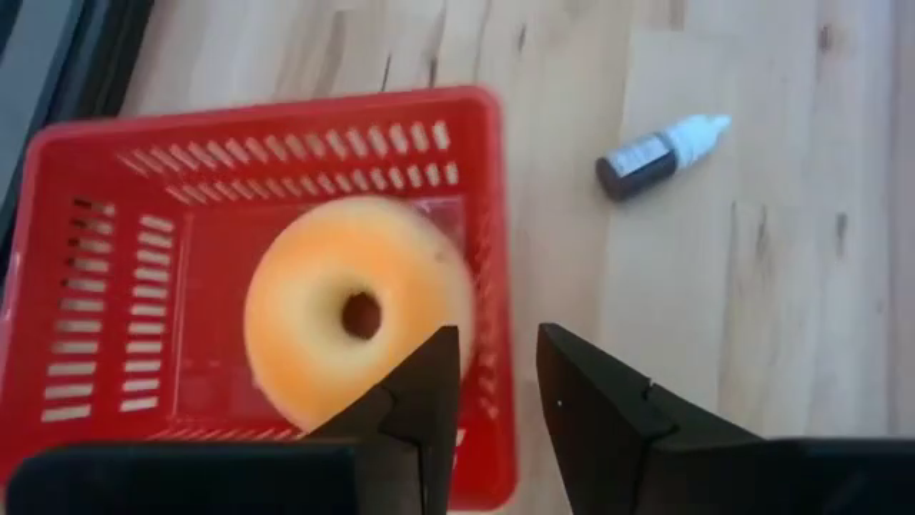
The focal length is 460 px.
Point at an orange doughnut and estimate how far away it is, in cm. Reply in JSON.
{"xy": [360, 248], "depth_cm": 15.3}
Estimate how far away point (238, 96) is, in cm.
21.0
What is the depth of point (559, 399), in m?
0.09
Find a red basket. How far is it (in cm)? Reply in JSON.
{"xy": [163, 198], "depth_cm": 17.8}
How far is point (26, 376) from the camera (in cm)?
14.1
